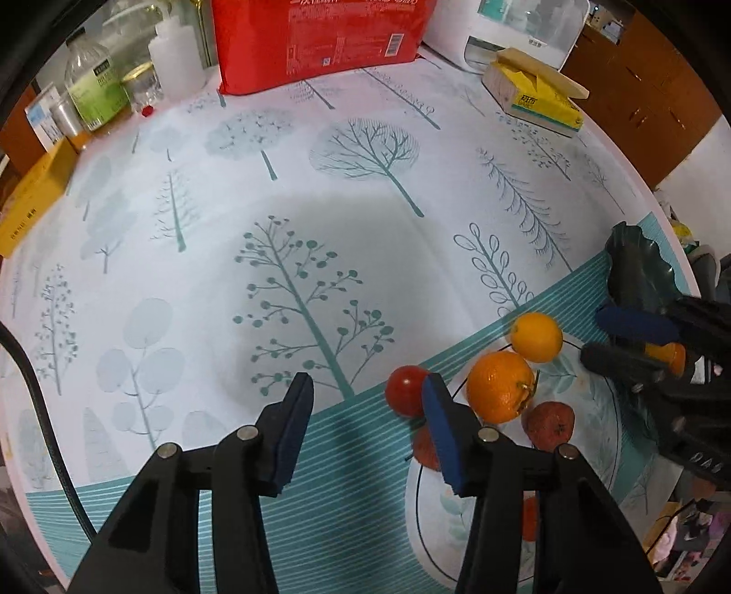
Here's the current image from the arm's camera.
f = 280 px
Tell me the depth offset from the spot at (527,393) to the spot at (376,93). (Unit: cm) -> About 12.3 cm.
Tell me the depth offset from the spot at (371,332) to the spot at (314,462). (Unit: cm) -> About -2.6 cm.
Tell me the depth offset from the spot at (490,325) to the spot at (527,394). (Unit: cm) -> About -4.8 cm.
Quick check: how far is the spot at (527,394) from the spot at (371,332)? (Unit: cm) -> About 9.2 cm.
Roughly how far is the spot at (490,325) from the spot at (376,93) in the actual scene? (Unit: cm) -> About 26.9 cm.
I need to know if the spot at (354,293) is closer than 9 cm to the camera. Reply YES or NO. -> NO.
